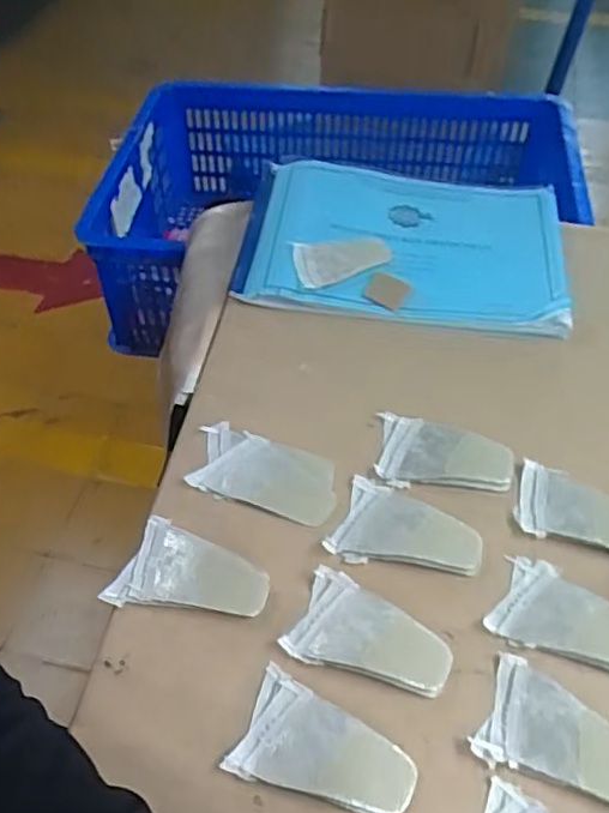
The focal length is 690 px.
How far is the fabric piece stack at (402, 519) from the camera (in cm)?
47.5
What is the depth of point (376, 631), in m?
0.42
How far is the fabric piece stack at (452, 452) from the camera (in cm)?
51.4
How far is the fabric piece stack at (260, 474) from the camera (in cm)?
51.2
